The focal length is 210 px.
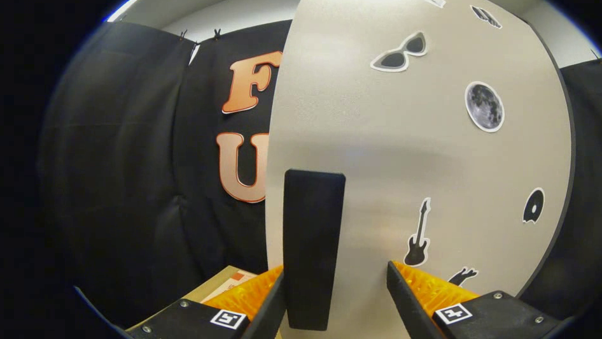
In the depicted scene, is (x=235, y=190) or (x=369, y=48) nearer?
(x=369, y=48)

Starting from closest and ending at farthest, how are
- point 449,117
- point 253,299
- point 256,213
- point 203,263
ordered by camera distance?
1. point 253,299
2. point 449,117
3. point 256,213
4. point 203,263

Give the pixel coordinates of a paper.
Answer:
(229, 283)

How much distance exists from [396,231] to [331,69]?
13.7cm

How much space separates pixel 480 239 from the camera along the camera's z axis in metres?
0.11

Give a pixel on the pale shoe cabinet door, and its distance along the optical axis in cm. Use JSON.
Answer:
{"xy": [419, 152], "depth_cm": 12.0}

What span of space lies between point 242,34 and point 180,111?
1.735 feet

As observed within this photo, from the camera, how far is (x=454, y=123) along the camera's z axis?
0.370 ft

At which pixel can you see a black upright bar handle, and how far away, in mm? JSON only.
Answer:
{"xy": [312, 248], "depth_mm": 114}

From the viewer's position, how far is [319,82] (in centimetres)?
13.2

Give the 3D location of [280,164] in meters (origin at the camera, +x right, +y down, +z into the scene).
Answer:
(-0.014, -0.004, 0.138)

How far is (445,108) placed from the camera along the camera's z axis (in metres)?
0.11

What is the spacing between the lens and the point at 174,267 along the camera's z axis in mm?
805

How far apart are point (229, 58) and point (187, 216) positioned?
2.831ft

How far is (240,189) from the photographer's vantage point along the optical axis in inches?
30.05

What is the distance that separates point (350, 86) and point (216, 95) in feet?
2.81

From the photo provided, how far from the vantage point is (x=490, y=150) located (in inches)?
4.16

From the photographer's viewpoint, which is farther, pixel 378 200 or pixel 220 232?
pixel 220 232

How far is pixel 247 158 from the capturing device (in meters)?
0.74

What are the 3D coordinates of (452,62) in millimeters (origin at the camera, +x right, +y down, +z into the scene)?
(110, -98, 108)
